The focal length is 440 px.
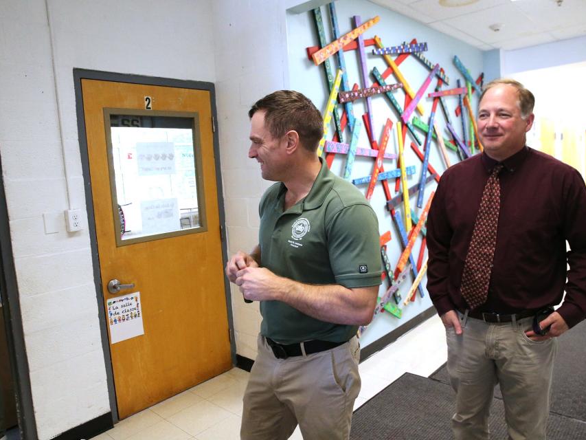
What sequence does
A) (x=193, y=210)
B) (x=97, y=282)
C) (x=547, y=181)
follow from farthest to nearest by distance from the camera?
1. (x=193, y=210)
2. (x=97, y=282)
3. (x=547, y=181)

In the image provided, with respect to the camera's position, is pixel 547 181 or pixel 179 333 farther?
pixel 179 333

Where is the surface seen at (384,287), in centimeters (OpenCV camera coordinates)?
(72, 52, 343)

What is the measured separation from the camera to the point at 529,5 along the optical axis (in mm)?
3510

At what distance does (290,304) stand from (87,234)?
1.59 metres

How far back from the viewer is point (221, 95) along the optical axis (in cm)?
291

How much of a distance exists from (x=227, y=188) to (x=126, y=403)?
1.46m

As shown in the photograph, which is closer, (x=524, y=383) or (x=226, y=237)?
(x=524, y=383)

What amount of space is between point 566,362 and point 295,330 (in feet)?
8.08

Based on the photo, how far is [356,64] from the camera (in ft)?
10.2

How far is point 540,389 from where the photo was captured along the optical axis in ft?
4.96

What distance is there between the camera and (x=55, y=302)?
225 cm

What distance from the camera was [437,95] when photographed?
405 centimetres

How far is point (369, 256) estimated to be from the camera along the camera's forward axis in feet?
4.04

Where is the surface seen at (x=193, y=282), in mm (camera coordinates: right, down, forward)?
(-653, 412, 2880)

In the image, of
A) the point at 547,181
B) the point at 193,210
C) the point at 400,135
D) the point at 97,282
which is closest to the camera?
the point at 547,181

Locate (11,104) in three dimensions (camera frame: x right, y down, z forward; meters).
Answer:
(-1.33, -0.54, 2.07)

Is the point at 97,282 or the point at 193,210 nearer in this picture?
the point at 97,282

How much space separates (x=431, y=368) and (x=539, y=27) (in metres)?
3.35

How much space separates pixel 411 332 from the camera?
12.2ft

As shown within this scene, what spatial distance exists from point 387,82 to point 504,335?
2.37m

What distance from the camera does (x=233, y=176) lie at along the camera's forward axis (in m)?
2.92

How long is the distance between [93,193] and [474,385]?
6.78ft
